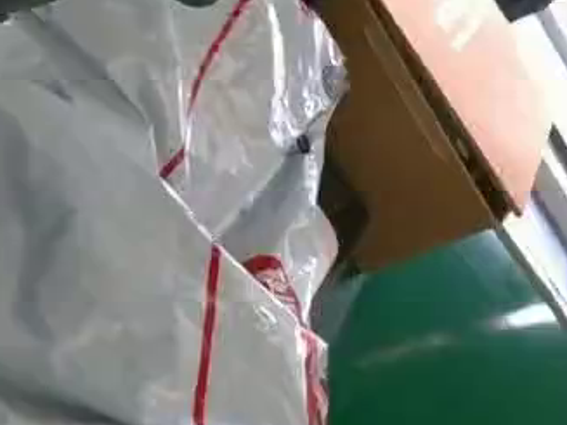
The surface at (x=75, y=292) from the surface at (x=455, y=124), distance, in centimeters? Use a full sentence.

The vector from the surface at (x=75, y=292) to the surface at (x=455, y=124) has a length of 31.4 cm.

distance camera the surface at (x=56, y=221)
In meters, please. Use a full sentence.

In this image, the depth of the surface at (x=56, y=221) is roughly 0.197 m.

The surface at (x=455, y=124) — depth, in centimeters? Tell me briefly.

The surface at (x=455, y=124) is at a depth of 45.3 cm.

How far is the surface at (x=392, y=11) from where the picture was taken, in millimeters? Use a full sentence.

The camera sees the surface at (x=392, y=11) at a depth of 437 mm.

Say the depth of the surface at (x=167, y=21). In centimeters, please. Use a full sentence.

The z-distance from the camera to the surface at (x=167, y=21) is 27.9 cm.

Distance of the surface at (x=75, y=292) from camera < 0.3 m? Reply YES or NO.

YES

